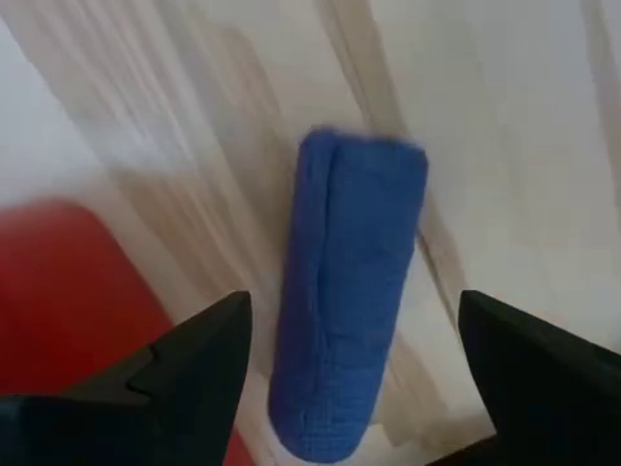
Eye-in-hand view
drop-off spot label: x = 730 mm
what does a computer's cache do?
it keeps often-used data close by so it can be fetched faster.

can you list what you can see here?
there's a long dark-blue piece, part of a red object, a light streaky surface and two dark gripper fingers.

Depth to pixel (198, 351), please. (in centimetres)
7.2

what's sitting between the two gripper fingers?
the long blue piece

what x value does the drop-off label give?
730 mm

Estimate depth: the dark-blue cylindrical tube at (346, 342). (in centimetres)
13.5

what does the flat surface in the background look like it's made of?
it looks like it's made of pale wood with darker grain streaks.

